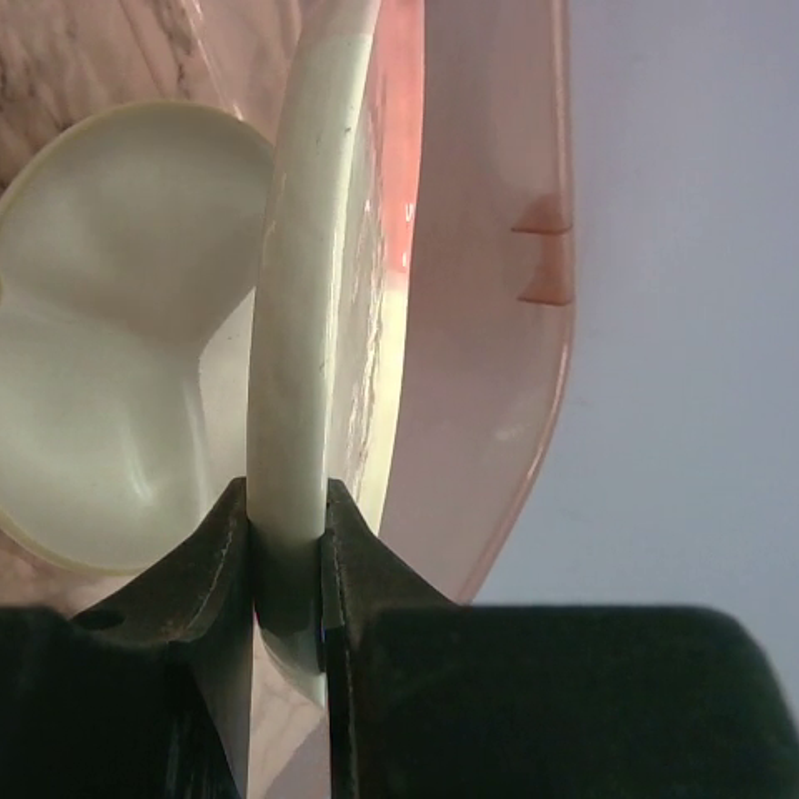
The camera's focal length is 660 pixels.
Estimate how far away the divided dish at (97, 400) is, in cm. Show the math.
True size ≈ 19.2 cm
Opposite edges: (81, 571), (125, 107)
Size in the image = √((125 - 81)² + (571 - 107)²) = 466 px
Depth = focal length × true size / size in the image = 660 × 19.2 / 466 = 27.2 cm
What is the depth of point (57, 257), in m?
0.24
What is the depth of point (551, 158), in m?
0.29
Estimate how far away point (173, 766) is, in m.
0.06
